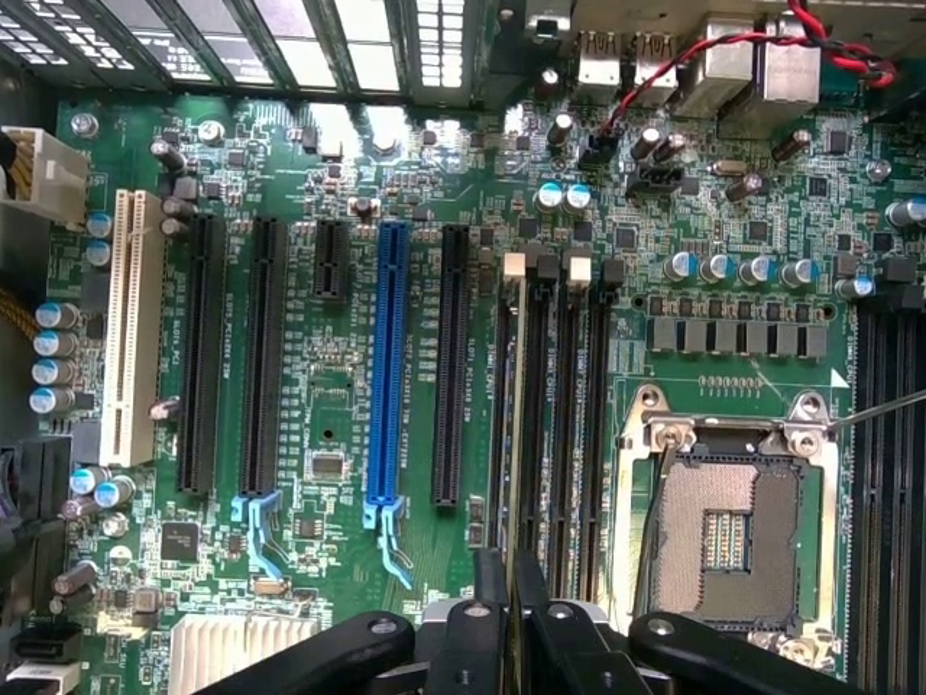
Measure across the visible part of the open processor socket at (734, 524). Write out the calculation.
Real size ≈ 7.8 cm
Opposite edges: (613, 517), (835, 531)
Size in pixels = √((835 − 613)² + (531 − 517)²) = 222 px
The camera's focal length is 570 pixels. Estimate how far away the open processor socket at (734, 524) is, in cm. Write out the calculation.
Distance = focal length × real size ÷ size in pixels = 570 × 7.8 ÷ 222 = 20.0 cm
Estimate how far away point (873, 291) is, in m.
0.190
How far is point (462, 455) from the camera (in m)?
0.191
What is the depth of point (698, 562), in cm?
19.1
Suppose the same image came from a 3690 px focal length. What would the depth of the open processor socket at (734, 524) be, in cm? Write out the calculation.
Distance = focal length × real size ÷ size in pixels = 3690 × 7.8 ÷ 222 = 129.6 cm
